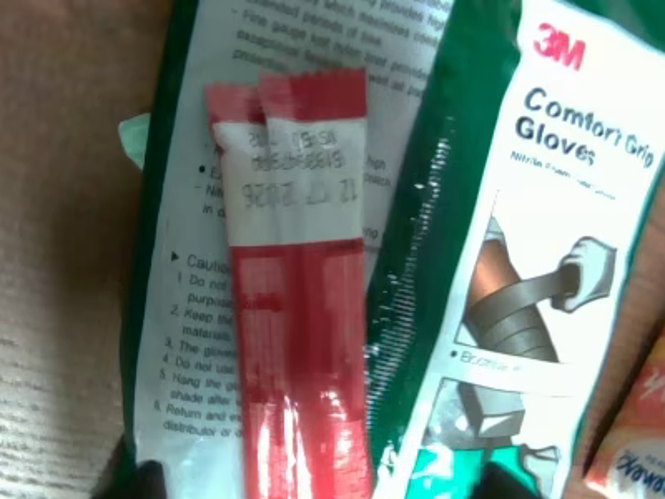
(1) For this image, determine the depth of the package located at 286,125.
Solution: Roughly 4 inches from the viewpoint.
